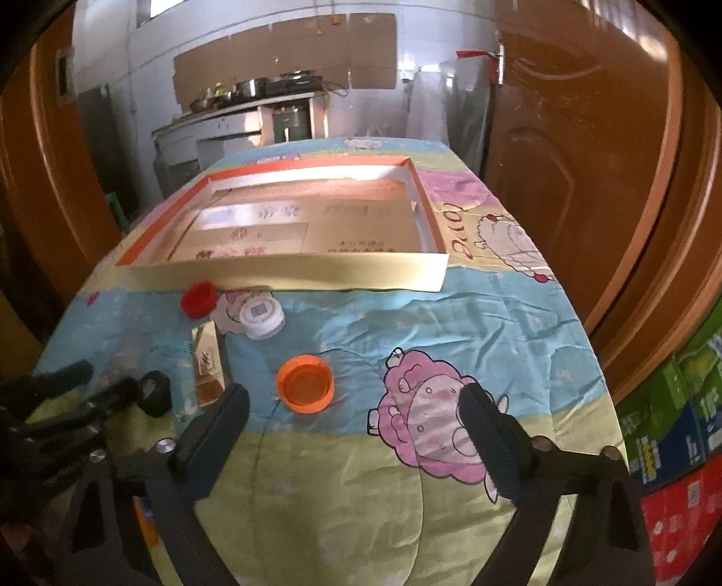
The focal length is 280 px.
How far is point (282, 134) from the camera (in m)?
1.486
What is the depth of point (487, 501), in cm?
9.8
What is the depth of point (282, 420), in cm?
13.4
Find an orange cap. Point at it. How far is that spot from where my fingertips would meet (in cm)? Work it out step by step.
Where the fingertips would meet: pixel (358, 385), depth ≈ 12.9 cm
Orange cap: pixel (306, 383), depth ≈ 14.3 cm
Forward = object depth − fingertip depth = 14.3 − 12.9 = 1.4 cm
Right of the fingertips ≈ -2.8 cm
Down from the fingertips ≈ 0.3 cm
Total distance = √(forward² + right² + down²) = √(1.4² + (-2.8)² + 0.3²) = 3.1 cm
